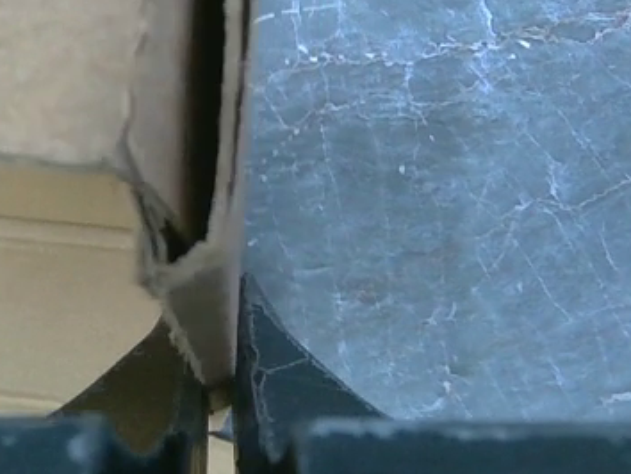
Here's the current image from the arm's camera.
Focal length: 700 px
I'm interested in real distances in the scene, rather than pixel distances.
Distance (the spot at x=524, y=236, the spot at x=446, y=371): 5 cm
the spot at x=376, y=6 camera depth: 25 cm
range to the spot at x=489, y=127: 25 cm
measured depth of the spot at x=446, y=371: 23 cm
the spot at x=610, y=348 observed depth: 24 cm
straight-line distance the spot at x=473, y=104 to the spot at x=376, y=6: 5 cm
